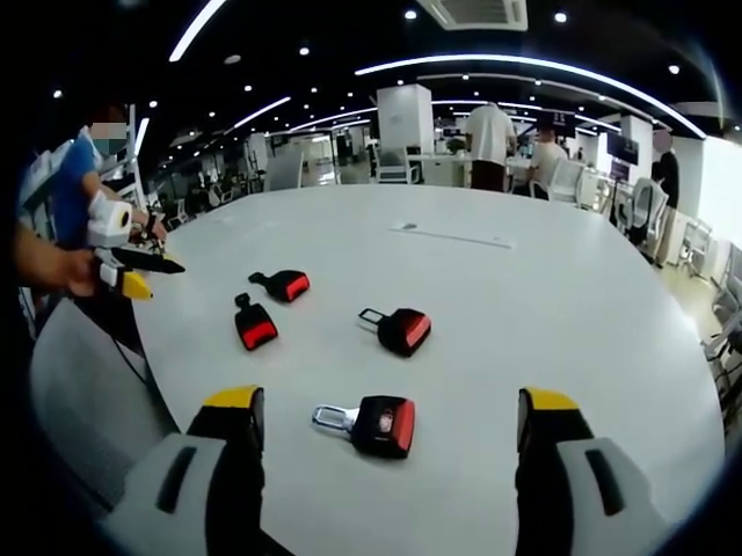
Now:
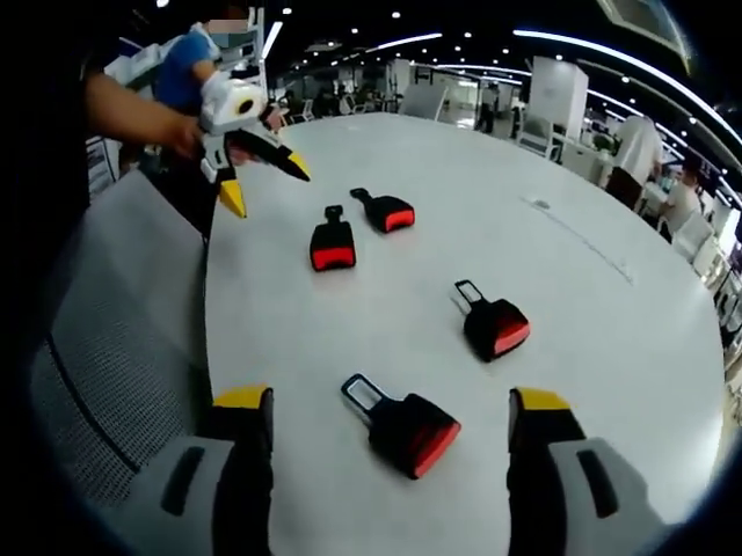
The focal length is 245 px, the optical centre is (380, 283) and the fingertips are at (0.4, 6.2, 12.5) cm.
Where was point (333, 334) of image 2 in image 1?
[285, 388]
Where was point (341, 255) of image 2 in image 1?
[264, 329]
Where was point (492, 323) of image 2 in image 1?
[396, 328]
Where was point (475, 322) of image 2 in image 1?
[386, 334]
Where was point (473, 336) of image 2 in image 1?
[388, 344]
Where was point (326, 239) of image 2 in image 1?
[248, 321]
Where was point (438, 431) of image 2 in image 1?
[397, 411]
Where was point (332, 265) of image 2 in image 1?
[260, 341]
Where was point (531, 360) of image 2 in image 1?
[441, 343]
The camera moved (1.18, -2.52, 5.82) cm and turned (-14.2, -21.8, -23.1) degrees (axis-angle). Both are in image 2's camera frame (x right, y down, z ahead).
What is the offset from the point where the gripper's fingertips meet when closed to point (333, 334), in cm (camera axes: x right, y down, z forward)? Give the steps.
Match in image 1: (285, 388)
Lens distortion: too large to triangulate
Estimated depth ≈ 21.7 cm
Right of the camera ≈ -4.3 cm
Down from the camera ≈ 4.6 cm
Offset = (right, down, depth) - fingertips = (-4.3, 4.6, 21.7) - (0.4, 6.2, 12.5) = (-4.7, -1.6, 9.2) cm
Would closing now pinch that exact spot? no
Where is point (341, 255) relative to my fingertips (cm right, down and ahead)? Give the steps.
Match in image 1: (264, 329)
Lens distortion: too large to triangulate
Estimated depth ≈ 26.5 cm
Right of the camera = (x - centre x) × depth / focal length = (341 - 380) × 26.5 / 245 = -4.2 cm
Down from the camera = (y - centre y) × depth / focal length = (255 - 283) × 26.5 / 245 = -3.0 cm
Offset = (right, down, depth) - fingertips = (-4.2, -3.0, 26.5) - (0.4, 6.2, 12.5) = (-4.6, -9.2, 14.0) cm
Would closing now pinch that exact spot? no
